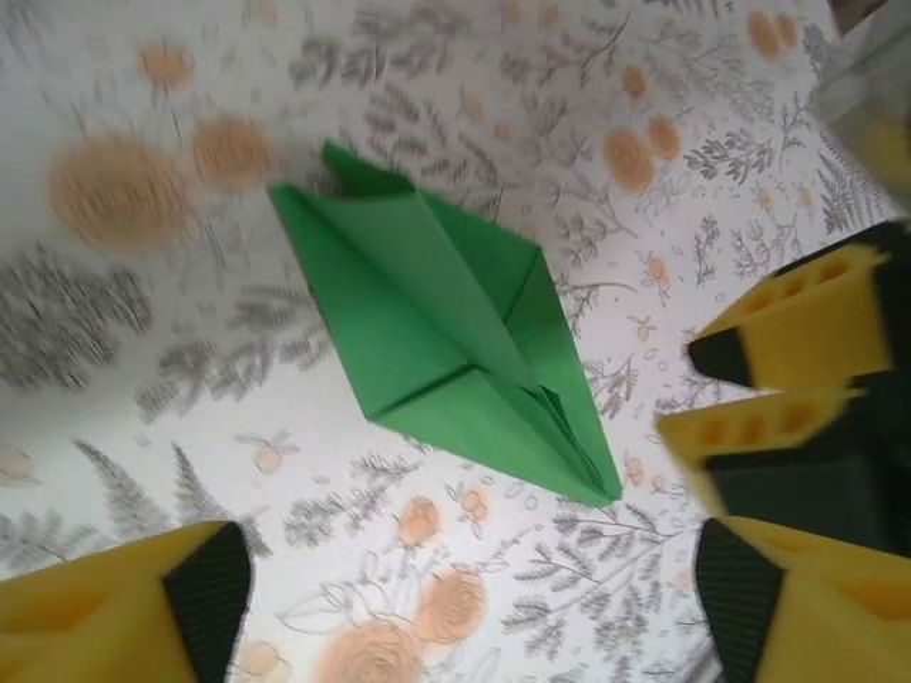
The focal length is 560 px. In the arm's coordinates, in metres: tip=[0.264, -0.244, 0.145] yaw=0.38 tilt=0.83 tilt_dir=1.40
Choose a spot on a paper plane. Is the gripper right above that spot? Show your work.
Paper plane: pixel (443, 342)
Spot straight below the gripper: (294, 507)
Gap right in the picture ≈ 0.059 m
Gap up in the picture ≈ 0.068 m
Picture right, in the arm's axes = (cos(yaw), sin(yaw)) = (cos(0.38), sin(0.38)) = (0.929, 0.371)
Picture up, in the arm's axes = (-sin(yaw), cos(yaw)) = (-0.371, 0.929)
Move = gap right × picture right + gap up × picture up = 0.059 × (0.929, 0.371) + 0.068 × (-0.371, 0.929) = (0.030, 0.085) m
Goal = tip + move = (0.264, -0.244) + (0.030, 0.085) = (0.294, -0.159) m
Length of the move = √(0.030² + 0.085²) = 0.090 m
Lined up (within 0.02 m)? 0.090 ≥ 0.02, so no
